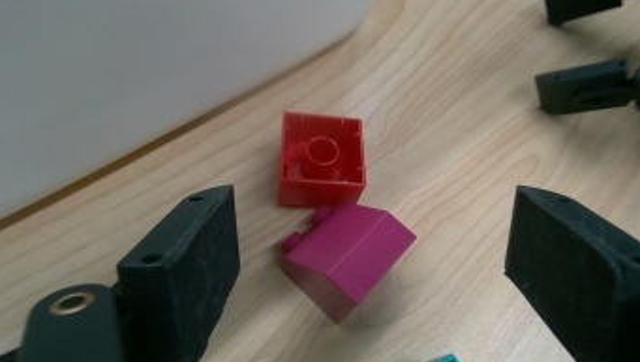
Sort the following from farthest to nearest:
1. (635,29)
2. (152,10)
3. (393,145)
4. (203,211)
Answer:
1. (635,29)
2. (393,145)
3. (152,10)
4. (203,211)

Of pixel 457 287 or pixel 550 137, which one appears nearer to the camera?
pixel 457 287

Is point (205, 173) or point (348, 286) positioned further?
point (205, 173)

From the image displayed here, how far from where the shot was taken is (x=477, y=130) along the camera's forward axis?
203mm

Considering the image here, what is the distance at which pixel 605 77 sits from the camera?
184 mm

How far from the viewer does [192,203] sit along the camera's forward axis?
0.295 feet

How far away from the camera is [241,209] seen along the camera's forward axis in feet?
0.53

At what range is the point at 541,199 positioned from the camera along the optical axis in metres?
0.09

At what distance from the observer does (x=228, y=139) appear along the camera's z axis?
17.7 cm

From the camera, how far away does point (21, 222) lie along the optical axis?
0.15m

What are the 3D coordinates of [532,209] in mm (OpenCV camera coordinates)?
(47, 6, 88)

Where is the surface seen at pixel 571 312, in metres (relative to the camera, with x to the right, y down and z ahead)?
(0.048, 0.025, 0.075)

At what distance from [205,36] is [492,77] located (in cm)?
16.2

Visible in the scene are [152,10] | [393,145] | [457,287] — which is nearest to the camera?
[152,10]

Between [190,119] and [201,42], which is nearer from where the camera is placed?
[201,42]

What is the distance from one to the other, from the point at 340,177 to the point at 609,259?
0.345 feet

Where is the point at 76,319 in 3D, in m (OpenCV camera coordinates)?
(-0.037, 0.021, 0.063)

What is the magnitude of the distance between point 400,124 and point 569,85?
8.5 centimetres

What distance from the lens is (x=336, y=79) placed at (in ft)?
0.67

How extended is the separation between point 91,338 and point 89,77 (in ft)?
0.27

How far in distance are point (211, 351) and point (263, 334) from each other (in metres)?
0.02

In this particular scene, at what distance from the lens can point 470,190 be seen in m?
0.18
